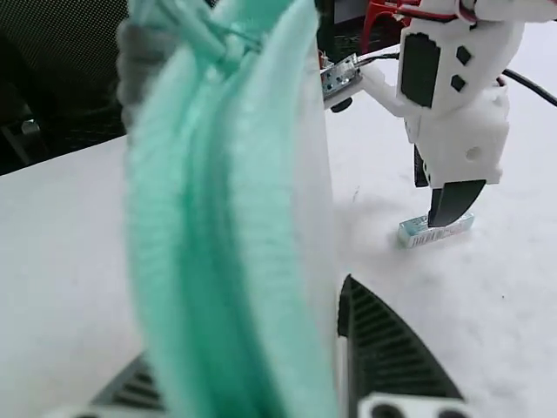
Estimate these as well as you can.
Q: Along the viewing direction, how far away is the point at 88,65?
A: 0.626 m
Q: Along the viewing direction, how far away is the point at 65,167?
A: 0.422 m
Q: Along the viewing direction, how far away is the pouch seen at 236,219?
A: 0.104 m
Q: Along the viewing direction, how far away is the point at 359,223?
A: 0.335 m
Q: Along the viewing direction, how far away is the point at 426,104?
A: 0.215 m
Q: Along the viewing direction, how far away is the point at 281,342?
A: 0.105 m
